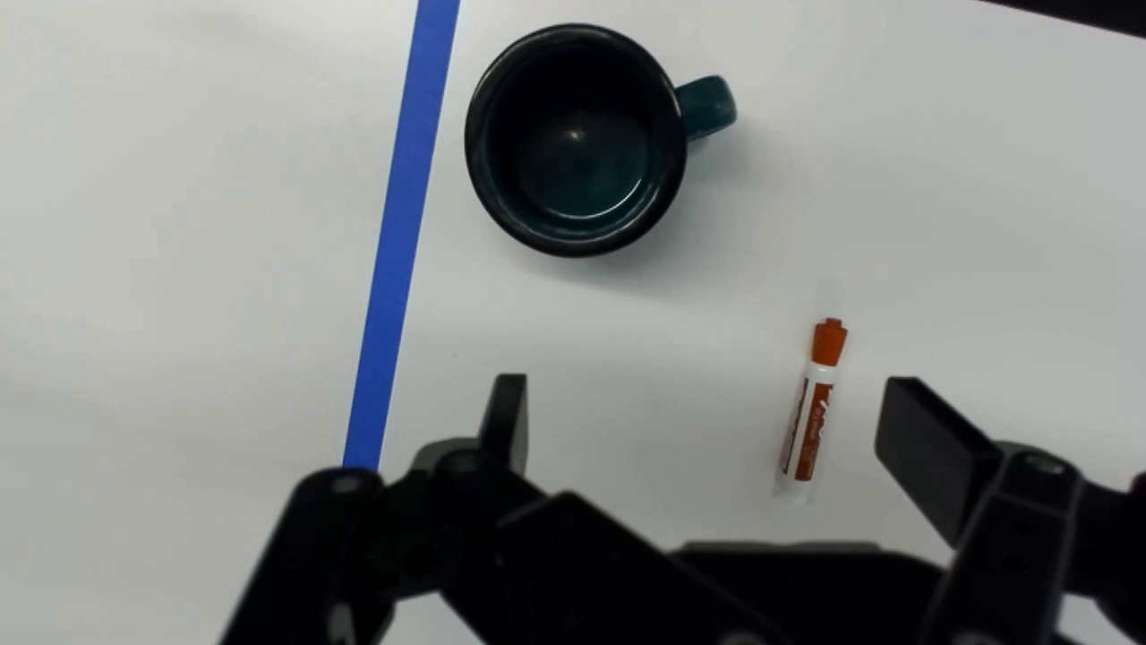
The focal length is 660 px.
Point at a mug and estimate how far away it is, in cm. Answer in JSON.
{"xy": [577, 147], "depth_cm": 38.3}
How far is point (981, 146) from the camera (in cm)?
38.4
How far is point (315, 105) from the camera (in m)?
0.392
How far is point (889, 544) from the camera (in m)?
0.438
